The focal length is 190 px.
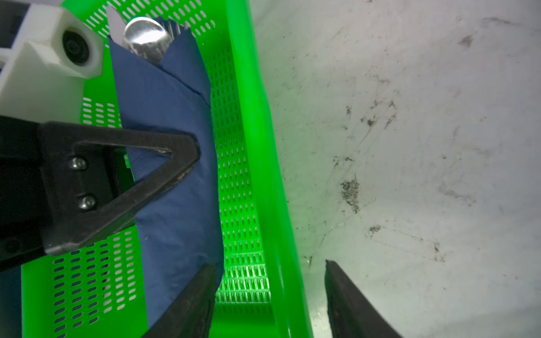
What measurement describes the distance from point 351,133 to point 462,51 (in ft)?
0.321

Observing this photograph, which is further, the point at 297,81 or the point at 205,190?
the point at 297,81

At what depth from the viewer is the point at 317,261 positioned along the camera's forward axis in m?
0.175

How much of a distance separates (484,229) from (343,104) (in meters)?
0.135

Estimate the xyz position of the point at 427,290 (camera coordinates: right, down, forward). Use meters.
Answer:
(0.123, 0.091, 0.144)

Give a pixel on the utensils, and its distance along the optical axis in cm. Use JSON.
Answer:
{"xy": [146, 38], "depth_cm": 12.1}

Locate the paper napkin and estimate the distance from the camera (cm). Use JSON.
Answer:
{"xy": [175, 205], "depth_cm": 11.0}

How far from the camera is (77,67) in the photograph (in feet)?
0.421

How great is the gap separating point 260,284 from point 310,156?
0.434 ft

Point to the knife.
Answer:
[115, 24]

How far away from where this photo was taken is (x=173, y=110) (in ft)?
0.376

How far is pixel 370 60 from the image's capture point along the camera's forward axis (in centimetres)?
17.2

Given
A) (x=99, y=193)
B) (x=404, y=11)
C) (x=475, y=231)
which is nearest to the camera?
(x=99, y=193)

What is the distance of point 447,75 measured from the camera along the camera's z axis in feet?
0.493

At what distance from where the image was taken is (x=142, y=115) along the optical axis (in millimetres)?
116

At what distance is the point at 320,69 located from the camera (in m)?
0.187

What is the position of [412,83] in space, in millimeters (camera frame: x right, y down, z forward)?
(122, -63, 158)

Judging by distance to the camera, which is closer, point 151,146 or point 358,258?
point 151,146

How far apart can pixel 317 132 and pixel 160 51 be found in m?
0.138

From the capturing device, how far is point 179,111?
11.5cm
